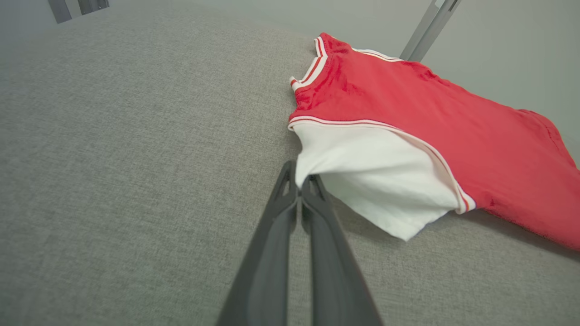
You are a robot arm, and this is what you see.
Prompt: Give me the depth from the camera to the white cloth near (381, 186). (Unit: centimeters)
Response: 14.0 centimeters.

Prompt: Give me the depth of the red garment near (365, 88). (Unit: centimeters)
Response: 25.1 centimeters.

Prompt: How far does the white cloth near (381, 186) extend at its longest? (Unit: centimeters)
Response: 12.4 centimeters.

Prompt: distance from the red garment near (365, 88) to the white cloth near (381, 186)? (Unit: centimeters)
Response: 14.8 centimeters.

